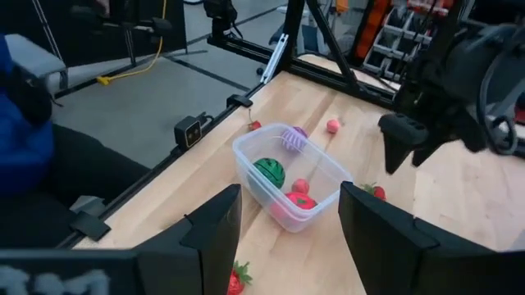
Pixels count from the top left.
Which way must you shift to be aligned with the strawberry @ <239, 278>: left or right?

left

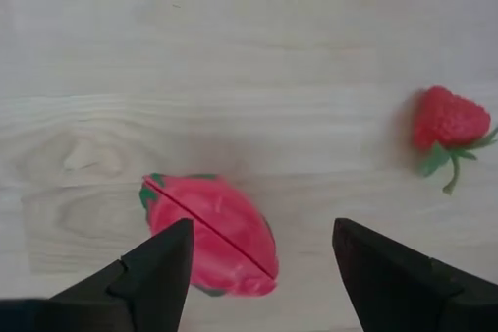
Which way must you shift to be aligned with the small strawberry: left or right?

right

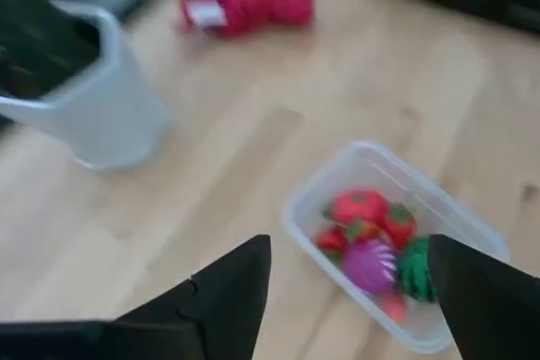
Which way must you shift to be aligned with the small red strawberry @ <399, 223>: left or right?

right

